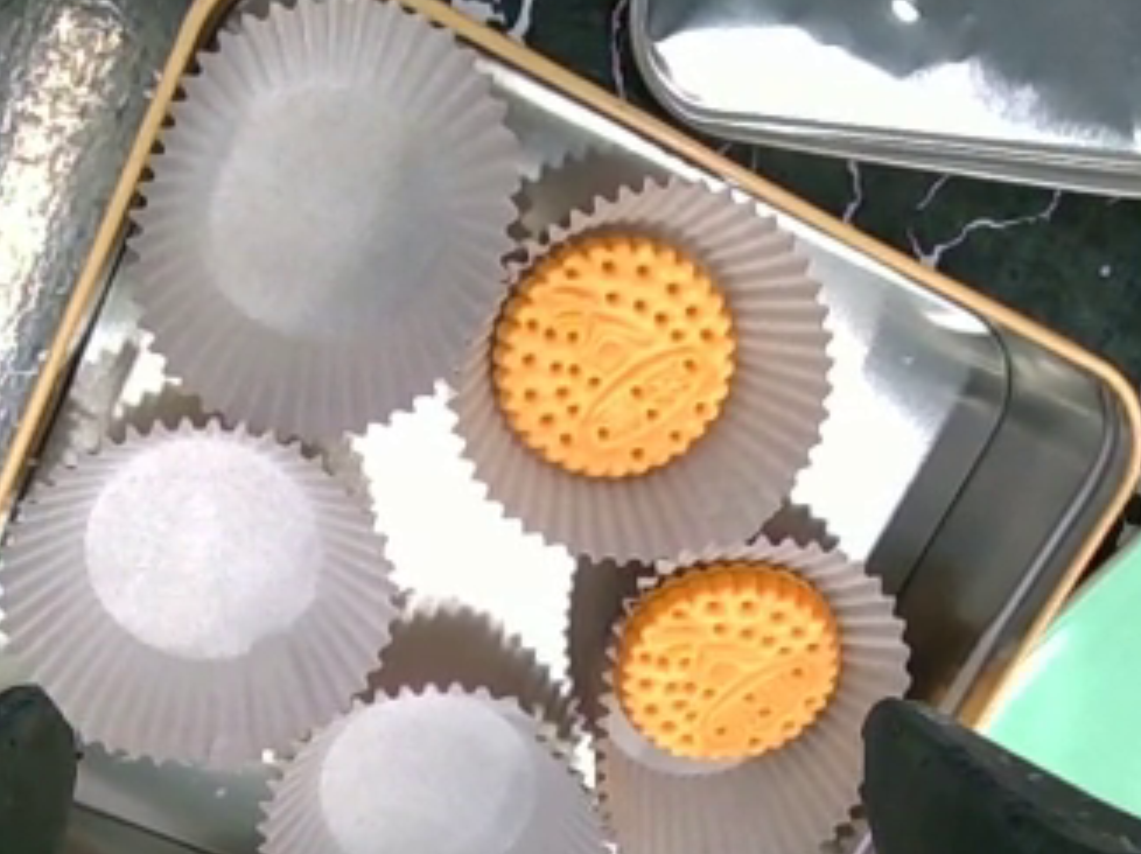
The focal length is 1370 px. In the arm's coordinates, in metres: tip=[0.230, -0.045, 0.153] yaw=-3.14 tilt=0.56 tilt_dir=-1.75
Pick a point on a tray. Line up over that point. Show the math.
Tray: pixel (971, 470)
Going straight down, the gripper lands at: (403, 425)
Offset right in the image ≈ 0.124 m
Offset up in the image ≈ -0.010 m
Image right, in the arm's axes = (cos(yaw), sin(yaw)) = (cos(-3.14), sin(-3.14)) = (-1.000, -0.002)
Image up, in the arm's axes = (-sin(yaw), cos(yaw)) = (0.002, -1.000)
Move = offset right · image right + offset up · image up = 0.124 · (-1.000, -0.002) + (-0.010) · (0.002, -1.000) = (-0.124, 0.010) m
New position = tip + move = (0.230, -0.045) + (-0.124, 0.010) = (0.106, -0.035) m
Distance to move = √((-0.124)² + 0.010²) = 0.124 m
Lined up before the move (within 0.02 m)? 0.124 ≥ 0.02, so no
